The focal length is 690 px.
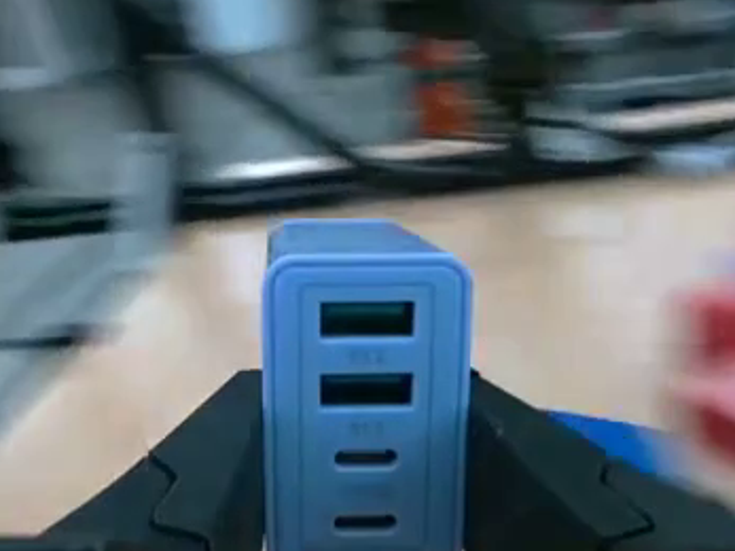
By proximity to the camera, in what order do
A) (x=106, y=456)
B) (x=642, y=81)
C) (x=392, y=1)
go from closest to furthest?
(x=392, y=1) < (x=106, y=456) < (x=642, y=81)

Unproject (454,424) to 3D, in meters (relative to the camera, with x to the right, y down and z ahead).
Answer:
(0.011, 0.019, 0.091)

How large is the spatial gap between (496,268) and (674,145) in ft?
0.781

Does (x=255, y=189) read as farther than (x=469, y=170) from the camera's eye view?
Yes

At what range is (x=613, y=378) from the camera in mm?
402

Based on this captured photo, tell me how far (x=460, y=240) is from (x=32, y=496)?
38.2 cm

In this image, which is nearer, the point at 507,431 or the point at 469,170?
the point at 507,431

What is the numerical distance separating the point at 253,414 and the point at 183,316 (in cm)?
49.0

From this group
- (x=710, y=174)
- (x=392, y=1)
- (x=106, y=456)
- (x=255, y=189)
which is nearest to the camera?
(x=392, y=1)

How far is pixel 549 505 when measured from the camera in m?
0.072

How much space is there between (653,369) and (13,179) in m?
0.714

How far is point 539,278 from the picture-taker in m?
0.516

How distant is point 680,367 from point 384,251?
1.171ft

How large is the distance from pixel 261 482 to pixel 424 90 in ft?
8.813

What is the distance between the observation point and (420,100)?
268.4 centimetres

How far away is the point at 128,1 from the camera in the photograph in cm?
64.1

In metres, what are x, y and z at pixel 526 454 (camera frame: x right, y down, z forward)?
(0.017, 0.020, 0.077)

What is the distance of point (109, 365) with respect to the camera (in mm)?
503

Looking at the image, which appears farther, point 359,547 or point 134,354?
point 134,354

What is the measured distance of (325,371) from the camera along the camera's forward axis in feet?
0.284

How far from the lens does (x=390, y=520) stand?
9.1 cm

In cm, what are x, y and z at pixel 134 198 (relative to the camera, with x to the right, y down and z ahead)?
(-24.2, -8.0, 68.5)

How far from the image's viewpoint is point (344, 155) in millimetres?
694
